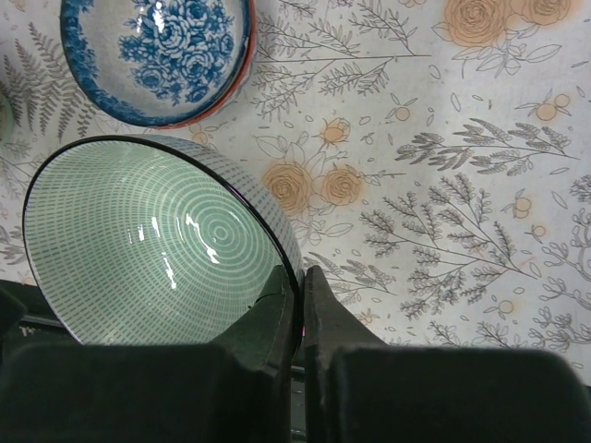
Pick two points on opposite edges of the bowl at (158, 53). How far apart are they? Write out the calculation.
Physical span ~ 11.2 cm
Edge pixels: (68, 63), (248, 63)
Span in pixels = 248 - 68 = 180 px
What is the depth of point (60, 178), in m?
0.142
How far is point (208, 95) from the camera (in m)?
0.266
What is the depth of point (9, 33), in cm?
33.6
